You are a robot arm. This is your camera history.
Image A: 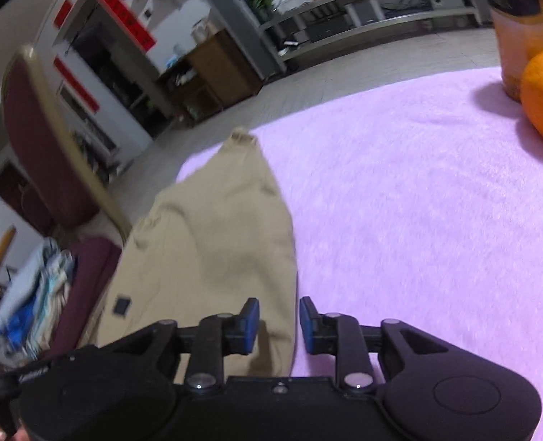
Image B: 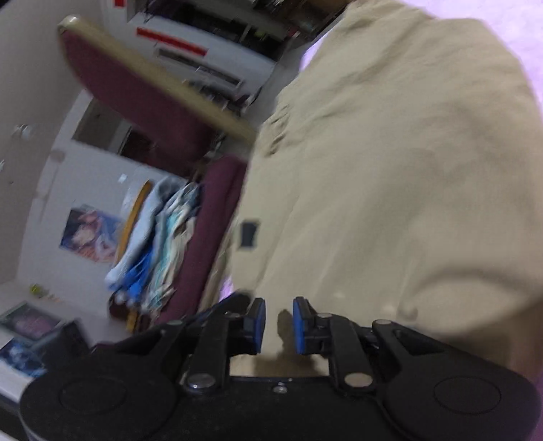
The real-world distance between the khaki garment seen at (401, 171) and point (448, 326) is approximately 9 cm.
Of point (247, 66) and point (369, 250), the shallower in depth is point (369, 250).
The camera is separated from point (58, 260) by 265 cm.
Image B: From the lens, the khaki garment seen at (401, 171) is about 13 cm away.
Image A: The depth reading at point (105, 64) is 288 cm.
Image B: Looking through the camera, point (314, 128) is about 26 cm away.
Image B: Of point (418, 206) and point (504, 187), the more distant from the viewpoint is point (418, 206).
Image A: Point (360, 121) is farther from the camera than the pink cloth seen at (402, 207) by 9 cm.
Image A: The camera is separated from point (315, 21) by 164 cm.
